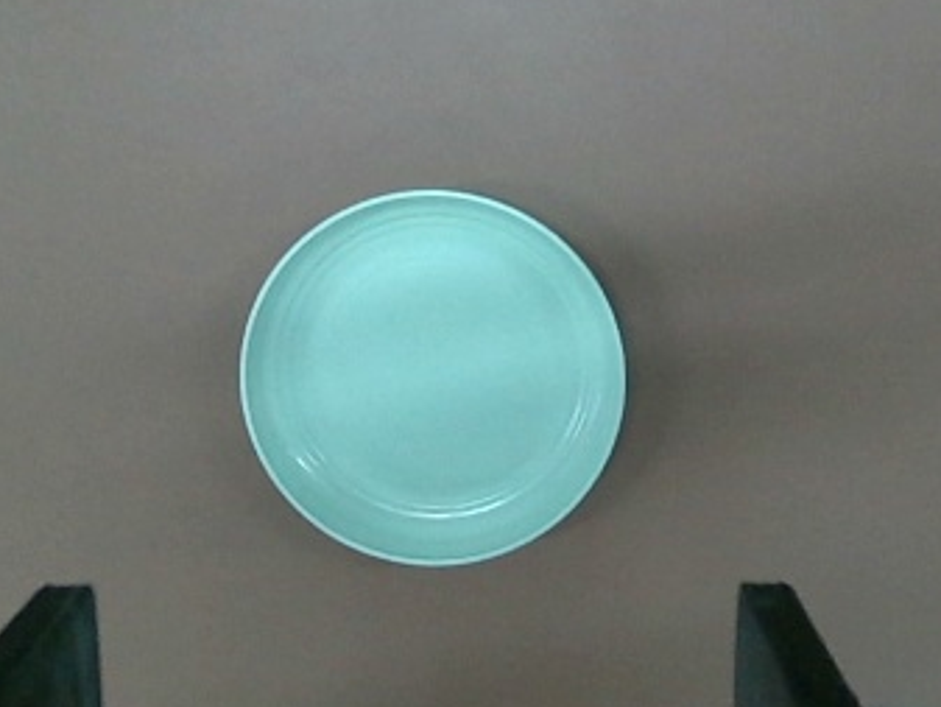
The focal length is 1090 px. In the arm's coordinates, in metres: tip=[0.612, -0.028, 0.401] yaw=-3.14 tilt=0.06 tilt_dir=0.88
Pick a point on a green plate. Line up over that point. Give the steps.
Green plate: pixel (434, 347)
Where the gripper would land: (500, 215)
Gap right in the image: about -0.037 m
Gap up in the image: about -0.072 m
Image right, in the arm's axes = (cos(yaw), sin(yaw)) = (cos(-3.14), sin(-3.14)) = (-1.000, -0.002)
Image up, in the arm's axes = (-sin(yaw), cos(yaw)) = (0.002, -1.000)
Move = gap right * image right + gap up * image up = -0.037 * (-1.000, -0.002) + (-0.072) * (0.002, -1.000) = (0.037, 0.072) m
Target = tip + move = (0.612, -0.028) + (0.037, 0.072) = (0.649, 0.044) m
Distance to move = sqrt(0.037^2 + 0.072^2) = 0.081 m
Lined up to begin with (within 0.02 m)? 0.081 >= 0.02, so no
